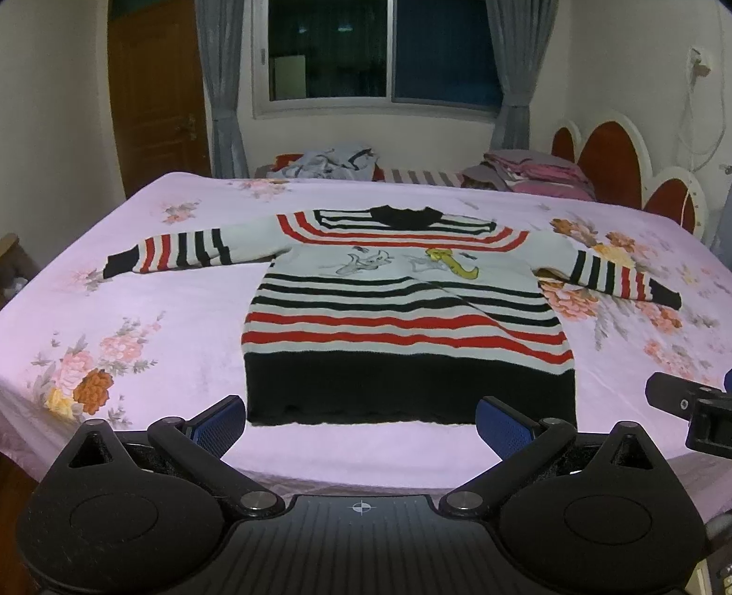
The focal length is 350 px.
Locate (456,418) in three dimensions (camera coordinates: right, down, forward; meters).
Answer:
(0.090, 0.119, 0.324)

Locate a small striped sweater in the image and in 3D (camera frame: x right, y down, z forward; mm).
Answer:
(404, 313), at (50, 21, 461)

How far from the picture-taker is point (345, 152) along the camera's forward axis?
186.4 cm

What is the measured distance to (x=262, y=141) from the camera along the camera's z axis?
2161mm

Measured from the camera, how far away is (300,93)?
6.767 ft

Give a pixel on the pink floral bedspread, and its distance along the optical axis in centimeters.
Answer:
[142,309], 45.2 centimeters

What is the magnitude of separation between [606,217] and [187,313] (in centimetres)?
107.5

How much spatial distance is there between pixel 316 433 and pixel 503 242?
531 millimetres

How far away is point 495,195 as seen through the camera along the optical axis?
916 mm

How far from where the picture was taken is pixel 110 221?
0.698 meters

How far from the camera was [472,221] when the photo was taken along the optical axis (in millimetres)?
743

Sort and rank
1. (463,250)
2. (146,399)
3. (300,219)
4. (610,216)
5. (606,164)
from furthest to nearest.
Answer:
(606,164) > (610,216) > (300,219) > (463,250) > (146,399)

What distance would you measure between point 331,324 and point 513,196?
0.748 meters

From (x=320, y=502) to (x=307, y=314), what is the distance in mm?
402

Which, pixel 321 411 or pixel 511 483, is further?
pixel 321 411

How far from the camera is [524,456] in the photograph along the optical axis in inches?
2.91

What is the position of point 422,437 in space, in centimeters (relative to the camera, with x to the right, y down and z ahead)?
(5.3, 13.1, 30.8)

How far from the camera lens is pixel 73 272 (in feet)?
1.716
